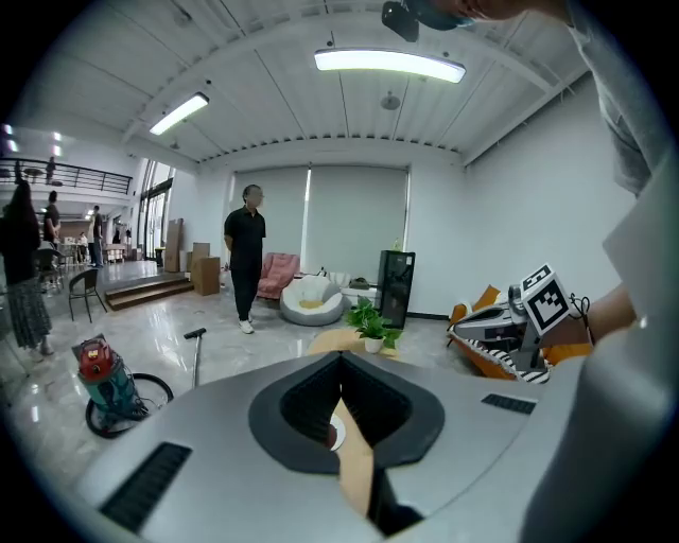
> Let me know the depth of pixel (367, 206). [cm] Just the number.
260
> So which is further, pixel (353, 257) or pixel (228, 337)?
pixel (353, 257)
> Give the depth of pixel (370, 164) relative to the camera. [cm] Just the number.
250
